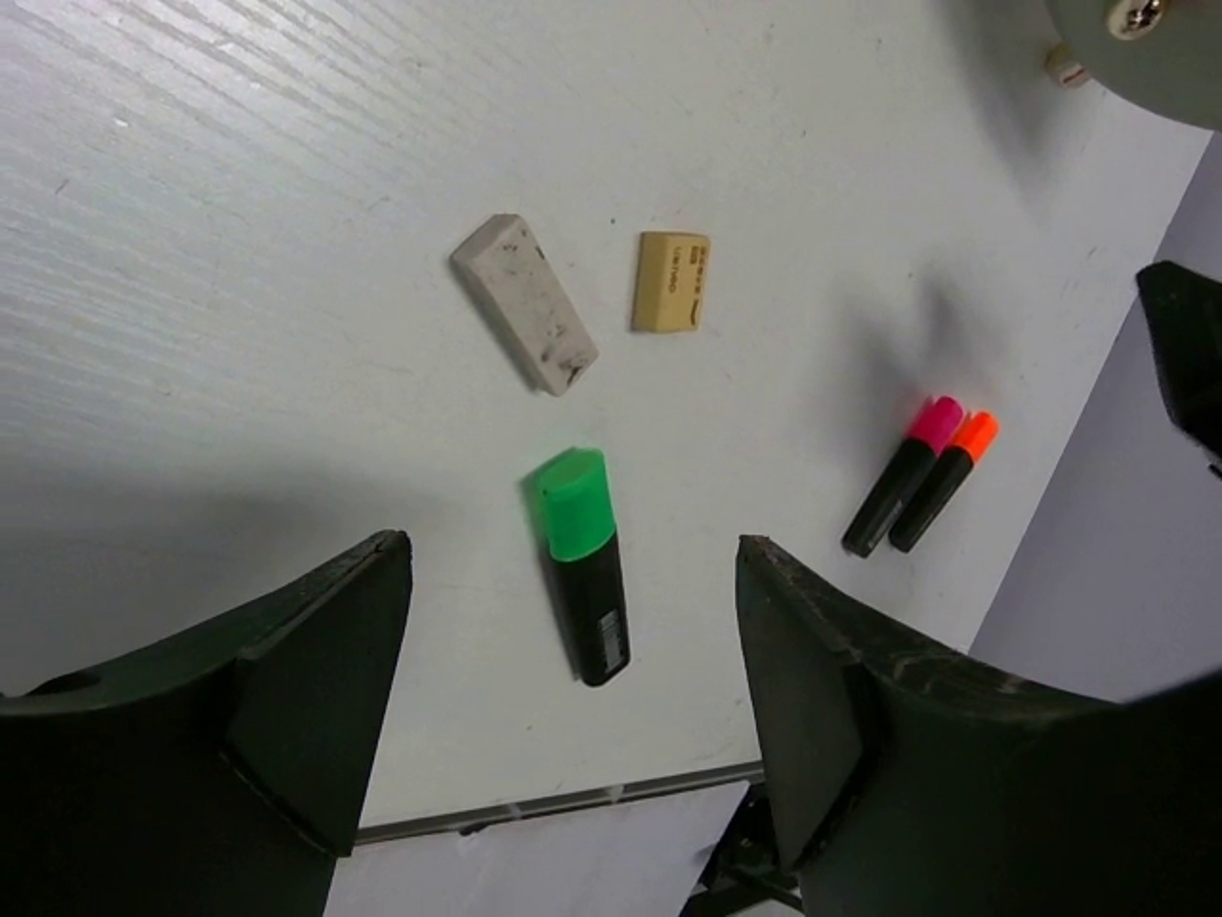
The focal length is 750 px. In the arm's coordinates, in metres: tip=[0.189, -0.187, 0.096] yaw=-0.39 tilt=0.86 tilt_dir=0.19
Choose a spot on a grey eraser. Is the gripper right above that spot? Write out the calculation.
Grey eraser: pixel (503, 266)
Going straight down, the gripper lands at: (363, 427)
Offset right in the image ≈ 0.040 m
Offset up in the image ≈ 0.039 m
Image right, in the arm's axes = (cos(yaw), sin(yaw)) = (cos(-0.39), sin(-0.39)) = (0.925, -0.380)
Image up, in the arm's axes = (-sin(yaw), cos(yaw)) = (0.380, 0.925)
Move = offset right × image right + offset up × image up = 0.040 × (0.925, -0.380) + 0.039 × (0.380, 0.925) = (0.052, 0.021) m
Goal = tip + move = (0.189, -0.187) + (0.052, 0.021) = (0.241, -0.166) m
Length of the move = √(0.052² + 0.021²) = 0.056 m
Lined up (within 0.02 m)? 0.056 ≥ 0.02, so no
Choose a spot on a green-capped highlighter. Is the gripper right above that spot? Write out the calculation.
Green-capped highlighter: pixel (575, 495)
Going straight down, the gripper lands at: (363, 427)
Offset right in the image ≈ 0.061 m
Offset up in the image ≈ -0.037 m
Image right, in the arm's axes = (cos(yaw), sin(yaw)) = (cos(-0.39), sin(-0.39)) = (0.925, -0.380)
Image up, in the arm's axes = (-sin(yaw), cos(yaw)) = (0.380, 0.925)
Move = offset right × image right + offset up × image up = 0.061 × (0.925, -0.380) + (-0.037) × (0.380, 0.925) = (0.042, -0.057) m
Goal = tip + move = (0.189, -0.187) + (0.042, -0.057) = (0.231, -0.244) m
Length of the move = √(0.042² + (-0.057)²) = 0.071 m
Lined up (within 0.02 m)? 0.071 ≥ 0.02, so no
